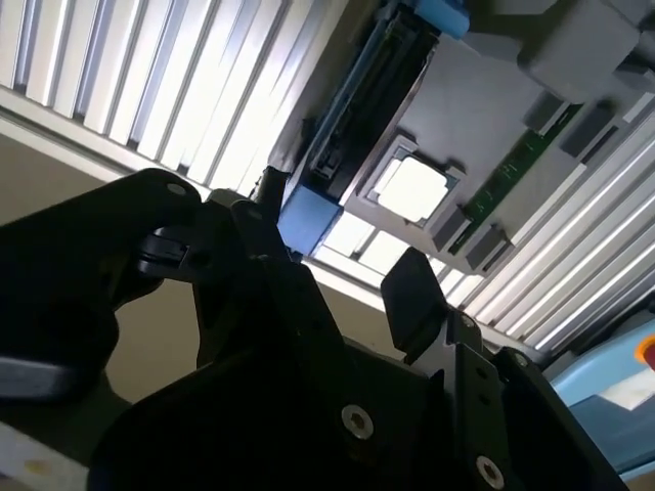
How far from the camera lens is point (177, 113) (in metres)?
0.292

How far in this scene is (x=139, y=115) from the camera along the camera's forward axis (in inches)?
11.57

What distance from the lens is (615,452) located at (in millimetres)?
442

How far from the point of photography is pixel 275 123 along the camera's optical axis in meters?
0.294

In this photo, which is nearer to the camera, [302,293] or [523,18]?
[302,293]

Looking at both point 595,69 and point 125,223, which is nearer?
point 125,223

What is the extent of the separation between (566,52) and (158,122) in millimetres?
261

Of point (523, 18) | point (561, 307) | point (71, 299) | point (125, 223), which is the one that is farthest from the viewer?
point (561, 307)

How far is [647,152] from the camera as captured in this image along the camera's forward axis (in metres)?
0.297

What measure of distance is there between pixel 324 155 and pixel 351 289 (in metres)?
0.239

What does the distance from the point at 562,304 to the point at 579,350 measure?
6.7 cm

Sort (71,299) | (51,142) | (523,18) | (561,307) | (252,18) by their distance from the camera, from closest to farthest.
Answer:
(71,299) < (523,18) < (252,18) < (51,142) < (561,307)

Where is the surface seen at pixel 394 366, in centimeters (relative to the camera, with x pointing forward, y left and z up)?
(9.4, -1.6, -2.9)

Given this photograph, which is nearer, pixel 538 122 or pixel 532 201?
pixel 538 122

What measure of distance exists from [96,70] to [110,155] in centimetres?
6.3

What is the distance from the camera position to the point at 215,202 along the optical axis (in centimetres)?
11.4

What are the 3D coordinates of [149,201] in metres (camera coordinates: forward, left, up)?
(0.094, 0.041, 0.010)

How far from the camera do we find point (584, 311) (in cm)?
38.0

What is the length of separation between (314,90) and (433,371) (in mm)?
223

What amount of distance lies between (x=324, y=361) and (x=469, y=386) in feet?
0.115

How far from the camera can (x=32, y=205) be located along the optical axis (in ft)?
1.106

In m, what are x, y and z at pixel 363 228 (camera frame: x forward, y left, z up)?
(0.340, -0.032, 0.012)

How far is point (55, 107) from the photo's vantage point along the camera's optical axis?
29.2 centimetres
